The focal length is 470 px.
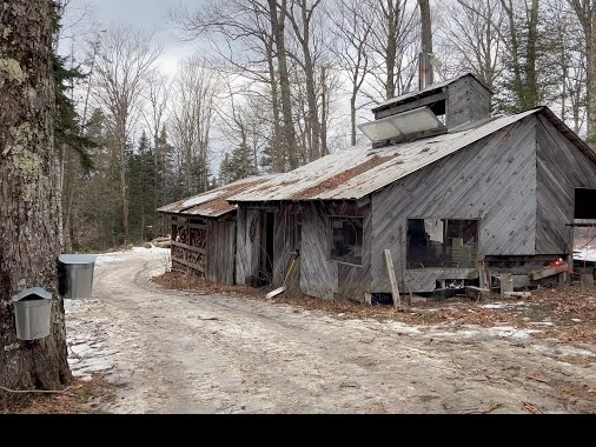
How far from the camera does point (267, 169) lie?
4687cm

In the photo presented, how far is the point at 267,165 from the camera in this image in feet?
156

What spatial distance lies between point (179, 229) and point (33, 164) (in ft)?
58.7

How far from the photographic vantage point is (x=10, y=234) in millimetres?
5039

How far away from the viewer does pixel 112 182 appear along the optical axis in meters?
38.5

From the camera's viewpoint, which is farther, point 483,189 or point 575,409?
point 483,189

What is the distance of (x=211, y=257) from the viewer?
18886mm

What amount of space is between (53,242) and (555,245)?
1293 cm

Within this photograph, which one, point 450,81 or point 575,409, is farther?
point 450,81

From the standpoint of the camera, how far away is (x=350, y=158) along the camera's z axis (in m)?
18.1

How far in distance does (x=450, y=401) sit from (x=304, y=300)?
8.47 metres

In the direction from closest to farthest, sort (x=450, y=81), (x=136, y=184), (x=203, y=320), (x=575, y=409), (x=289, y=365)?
(x=575, y=409) → (x=289, y=365) → (x=203, y=320) → (x=450, y=81) → (x=136, y=184)

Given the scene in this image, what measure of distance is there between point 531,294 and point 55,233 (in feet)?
37.8

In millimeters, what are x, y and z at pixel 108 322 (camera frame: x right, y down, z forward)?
(-4075, 2142, 10504)

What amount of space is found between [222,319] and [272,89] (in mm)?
18684

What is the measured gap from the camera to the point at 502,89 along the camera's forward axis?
24532mm

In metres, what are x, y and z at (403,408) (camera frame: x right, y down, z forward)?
(1.12, 1.97, 5.08)

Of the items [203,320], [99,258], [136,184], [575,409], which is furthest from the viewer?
[136,184]

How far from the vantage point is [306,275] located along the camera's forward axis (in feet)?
47.0

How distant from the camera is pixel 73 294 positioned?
547 centimetres

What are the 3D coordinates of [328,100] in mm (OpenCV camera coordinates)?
(2145, -8764, 33351)

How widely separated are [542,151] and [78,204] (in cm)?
3222

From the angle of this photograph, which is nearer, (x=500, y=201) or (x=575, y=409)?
(x=575, y=409)
